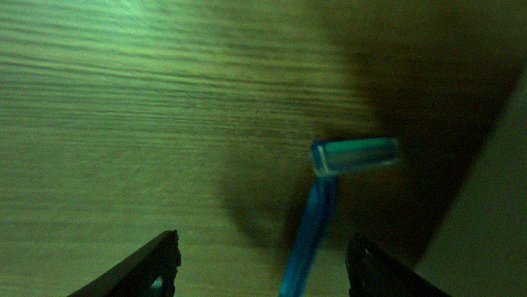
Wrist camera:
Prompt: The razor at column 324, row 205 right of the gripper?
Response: yes

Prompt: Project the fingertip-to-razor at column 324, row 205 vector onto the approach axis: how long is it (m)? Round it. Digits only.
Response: 0.03

